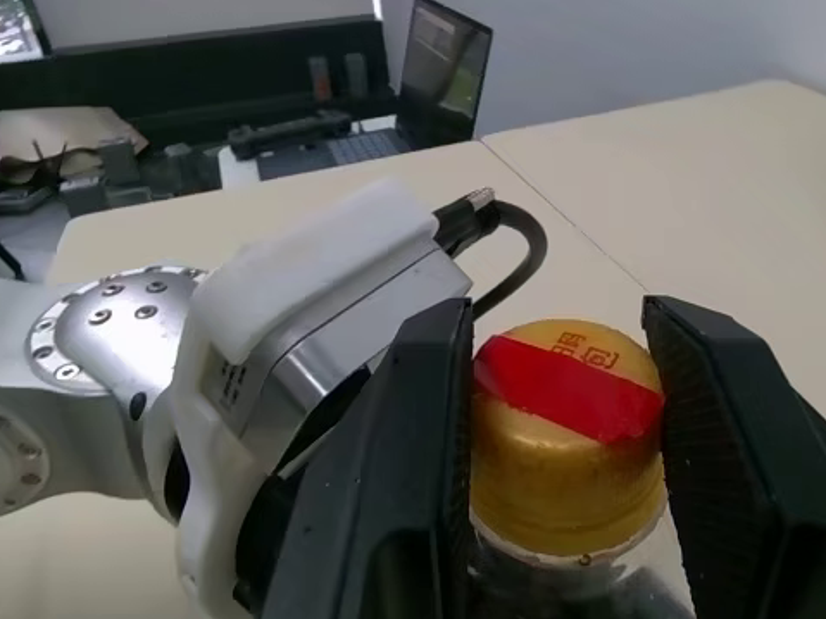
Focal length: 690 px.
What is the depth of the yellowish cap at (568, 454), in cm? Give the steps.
Real size ≈ 3.2 cm
Edge pixels: (568, 319), (568, 556)
Apparent size = 556 - 319 = 237 px
Distance = focal length * real size / apparent size = 690 * 3.2 / 237 = 9.3 cm
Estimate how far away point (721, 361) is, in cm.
7.5
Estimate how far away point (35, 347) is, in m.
0.186
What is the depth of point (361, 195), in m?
0.123
